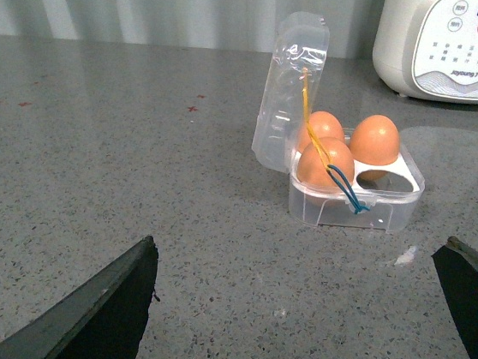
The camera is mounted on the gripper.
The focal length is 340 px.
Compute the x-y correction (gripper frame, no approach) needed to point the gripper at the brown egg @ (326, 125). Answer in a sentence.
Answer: Move the gripper 1.6 in to the right and 1.2 in down.
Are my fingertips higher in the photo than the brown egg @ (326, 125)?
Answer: No.
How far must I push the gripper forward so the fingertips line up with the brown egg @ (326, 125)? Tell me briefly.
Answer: About 7.1 in.
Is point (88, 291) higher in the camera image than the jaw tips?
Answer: No.
